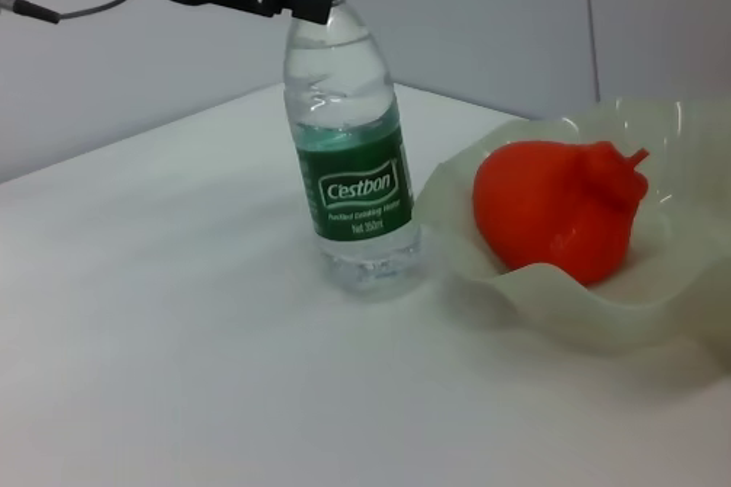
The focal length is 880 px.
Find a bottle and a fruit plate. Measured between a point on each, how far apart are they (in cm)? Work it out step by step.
Bottle: pixel (342, 108), depth: about 44.4 cm
Fruit plate: pixel (695, 173), depth: about 50.7 cm
Gap in the image plane: about 20.5 cm
Depth gap = 50.7 - 44.4 = 6.3 cm
Straight-line distance = sqrt(gap in the image plane^2 + depth gap^2) = sqrt(20.5^2 + 6.3^2) = 21.4 cm
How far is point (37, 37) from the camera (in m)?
0.822
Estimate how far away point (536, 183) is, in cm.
44.4
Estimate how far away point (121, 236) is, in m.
0.658
